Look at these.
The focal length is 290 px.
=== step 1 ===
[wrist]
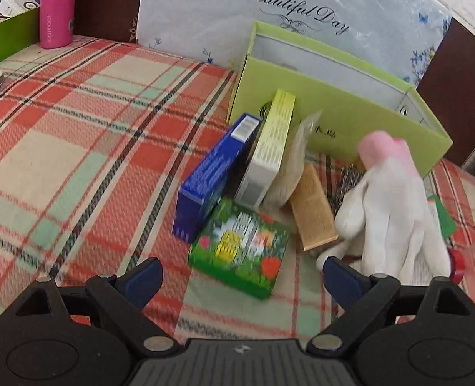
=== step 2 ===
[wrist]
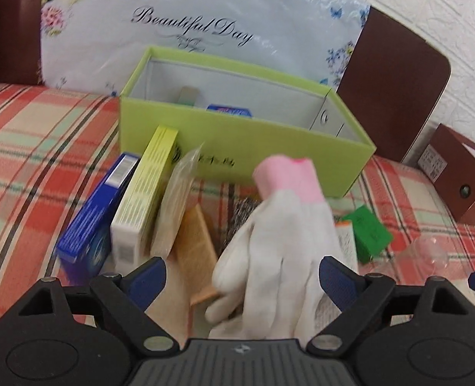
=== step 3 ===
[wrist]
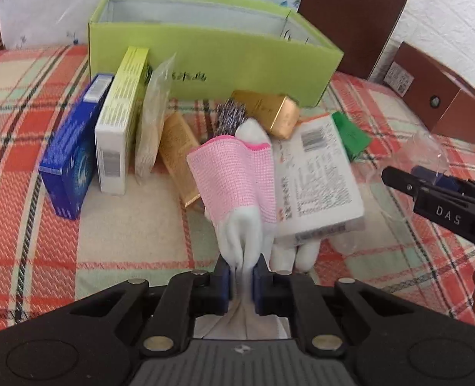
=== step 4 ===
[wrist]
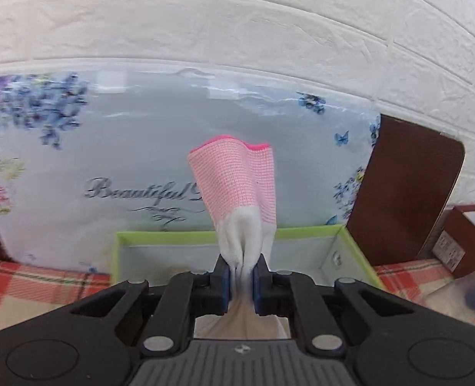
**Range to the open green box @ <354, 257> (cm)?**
32.8 centimeters

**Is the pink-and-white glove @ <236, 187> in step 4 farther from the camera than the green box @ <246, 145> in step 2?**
no

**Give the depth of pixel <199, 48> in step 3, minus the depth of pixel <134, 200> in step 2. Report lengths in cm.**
7.0 centimeters

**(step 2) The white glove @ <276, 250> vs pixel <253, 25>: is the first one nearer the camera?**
yes

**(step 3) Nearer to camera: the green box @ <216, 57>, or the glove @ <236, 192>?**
the glove

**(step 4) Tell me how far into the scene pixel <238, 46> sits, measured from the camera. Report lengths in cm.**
25.8 centimeters

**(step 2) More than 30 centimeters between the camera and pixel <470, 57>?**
yes

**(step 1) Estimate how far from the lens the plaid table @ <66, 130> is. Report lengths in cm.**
24.9 centimeters

